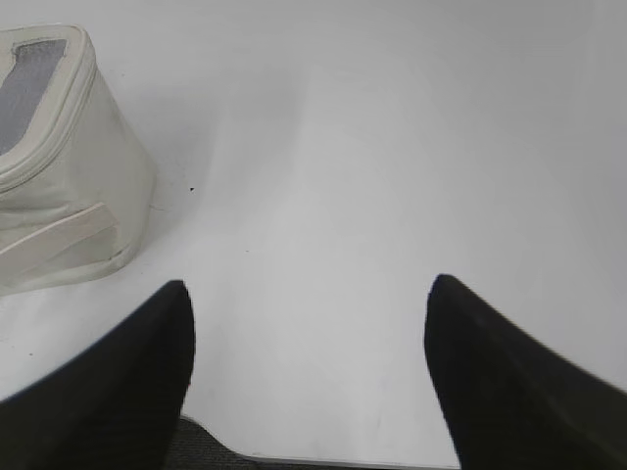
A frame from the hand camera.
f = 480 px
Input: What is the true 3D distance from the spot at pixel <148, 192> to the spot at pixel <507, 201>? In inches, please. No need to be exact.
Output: They're about 12 in apart.
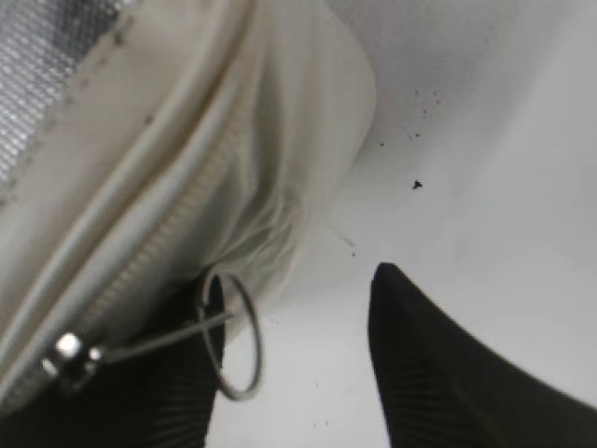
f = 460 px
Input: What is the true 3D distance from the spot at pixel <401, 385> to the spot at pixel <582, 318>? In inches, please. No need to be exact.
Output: They're about 5 in apart.
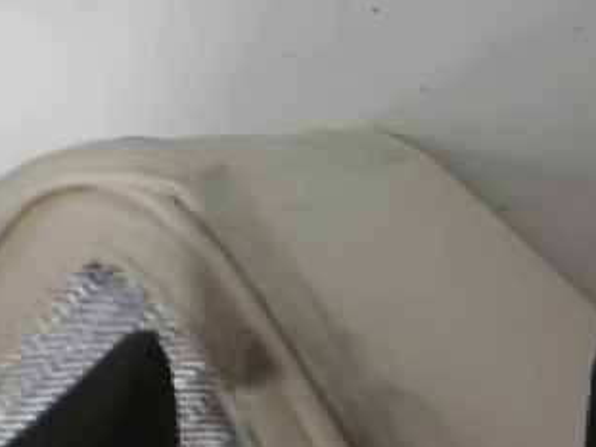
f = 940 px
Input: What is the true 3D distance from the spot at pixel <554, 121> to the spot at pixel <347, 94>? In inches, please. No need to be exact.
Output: They're about 2 in apart.
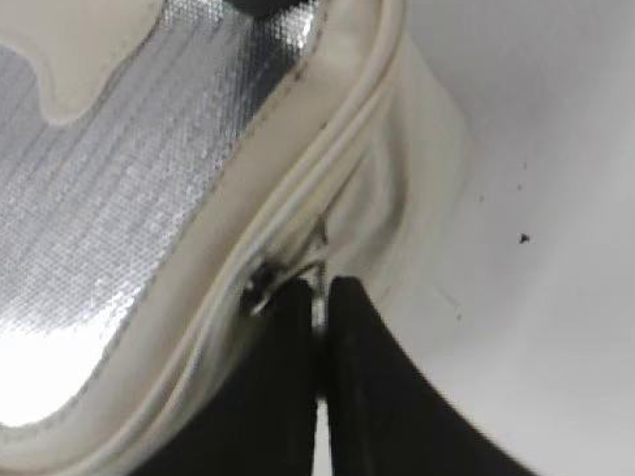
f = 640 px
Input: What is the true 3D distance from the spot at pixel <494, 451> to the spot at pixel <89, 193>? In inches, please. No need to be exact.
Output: They're about 4 in apart.
